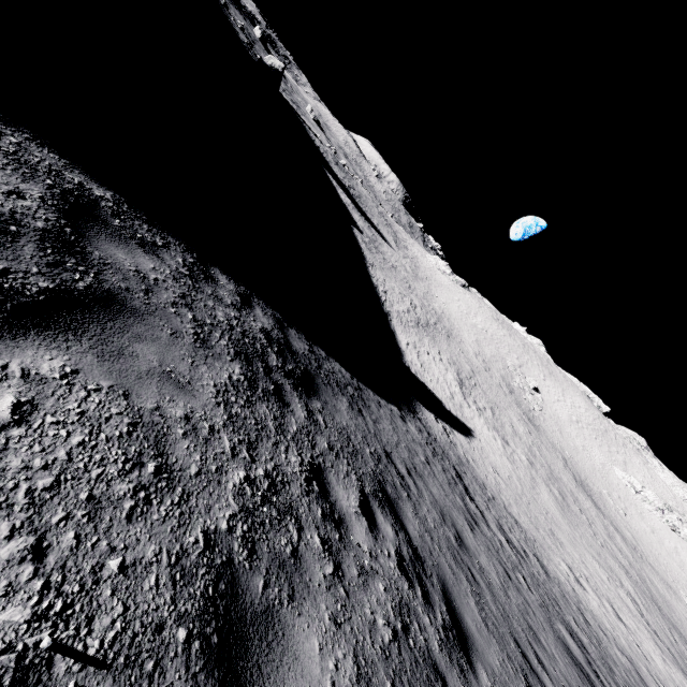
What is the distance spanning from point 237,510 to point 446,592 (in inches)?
163

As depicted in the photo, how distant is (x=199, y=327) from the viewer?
4168 millimetres

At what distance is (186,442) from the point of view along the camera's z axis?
273 cm

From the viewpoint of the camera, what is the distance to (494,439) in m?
32.6

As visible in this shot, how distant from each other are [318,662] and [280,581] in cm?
56

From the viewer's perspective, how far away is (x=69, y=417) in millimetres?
2070

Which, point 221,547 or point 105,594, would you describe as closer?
point 105,594

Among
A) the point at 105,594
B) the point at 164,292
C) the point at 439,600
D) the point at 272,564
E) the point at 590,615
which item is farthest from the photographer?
the point at 590,615

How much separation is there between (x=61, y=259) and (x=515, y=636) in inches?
372

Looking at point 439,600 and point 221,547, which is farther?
point 439,600

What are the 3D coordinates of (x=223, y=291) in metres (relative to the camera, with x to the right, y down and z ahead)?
(-2.00, -0.87, 5.75)

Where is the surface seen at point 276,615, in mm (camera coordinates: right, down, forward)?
(-467, 1892, 2389)

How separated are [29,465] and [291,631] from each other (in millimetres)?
1973

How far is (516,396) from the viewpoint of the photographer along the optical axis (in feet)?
180

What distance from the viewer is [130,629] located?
164 cm

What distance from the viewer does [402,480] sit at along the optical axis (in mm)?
7547

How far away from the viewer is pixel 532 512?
79.6 ft

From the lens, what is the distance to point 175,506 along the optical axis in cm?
227

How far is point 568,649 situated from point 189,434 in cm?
1238

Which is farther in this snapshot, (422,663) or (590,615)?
(590,615)

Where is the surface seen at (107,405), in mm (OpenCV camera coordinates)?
(-1600, 419, 2332)

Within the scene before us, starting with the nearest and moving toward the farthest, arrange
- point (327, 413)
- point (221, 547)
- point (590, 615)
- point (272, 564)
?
point (221, 547) → point (272, 564) → point (327, 413) → point (590, 615)

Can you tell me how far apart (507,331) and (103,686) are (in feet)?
269
